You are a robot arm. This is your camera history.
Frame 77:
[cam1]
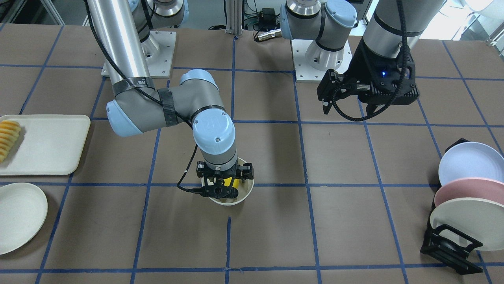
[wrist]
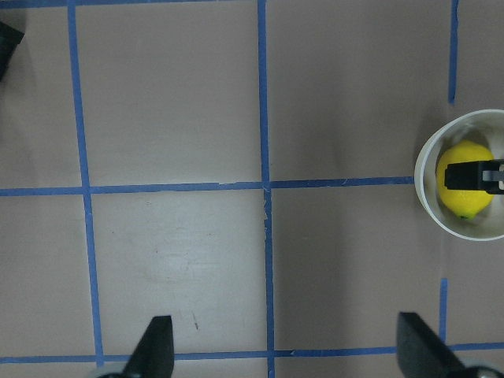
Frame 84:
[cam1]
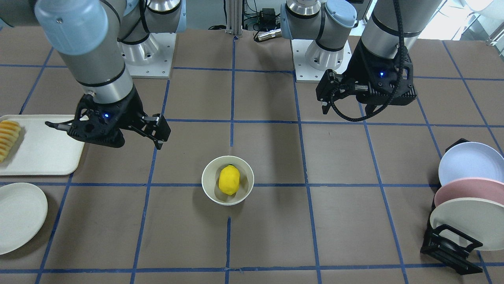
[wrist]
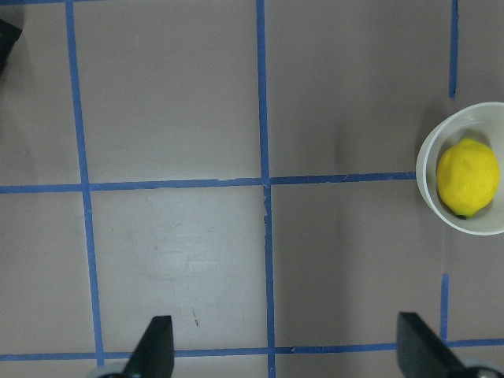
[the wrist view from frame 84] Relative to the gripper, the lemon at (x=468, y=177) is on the right.
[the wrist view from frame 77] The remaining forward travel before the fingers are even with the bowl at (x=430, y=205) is 11.8 in.
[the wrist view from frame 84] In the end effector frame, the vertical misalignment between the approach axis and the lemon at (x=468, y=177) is 1.7 in up.
